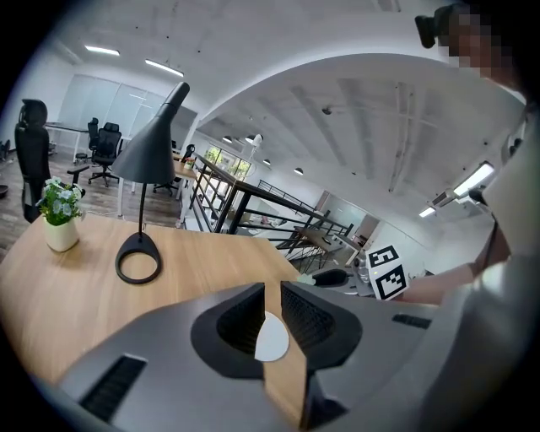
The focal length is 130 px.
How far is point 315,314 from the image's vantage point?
0.214 feet

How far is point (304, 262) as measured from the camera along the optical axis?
8.417 feet

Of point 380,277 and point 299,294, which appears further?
point 380,277

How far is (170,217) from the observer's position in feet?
5.582

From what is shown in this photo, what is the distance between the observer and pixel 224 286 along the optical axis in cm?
38.4

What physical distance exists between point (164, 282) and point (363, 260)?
1.641 feet

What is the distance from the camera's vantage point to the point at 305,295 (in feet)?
0.259

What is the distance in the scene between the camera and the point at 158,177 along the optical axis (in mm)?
186

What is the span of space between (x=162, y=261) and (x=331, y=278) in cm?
49.3

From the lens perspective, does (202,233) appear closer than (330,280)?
No

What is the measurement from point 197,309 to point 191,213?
2225 mm

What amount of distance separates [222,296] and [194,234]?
569 millimetres

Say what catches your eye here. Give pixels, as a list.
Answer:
- plate (272, 339)

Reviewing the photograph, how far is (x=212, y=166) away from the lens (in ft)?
5.199

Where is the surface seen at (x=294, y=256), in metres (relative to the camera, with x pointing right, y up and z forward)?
(0.460, -0.785, 2.539)

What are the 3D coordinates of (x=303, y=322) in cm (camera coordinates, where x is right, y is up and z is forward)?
(2.3, -7.5, 7.6)

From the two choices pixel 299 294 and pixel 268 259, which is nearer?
pixel 299 294

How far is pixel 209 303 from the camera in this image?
2.67 inches
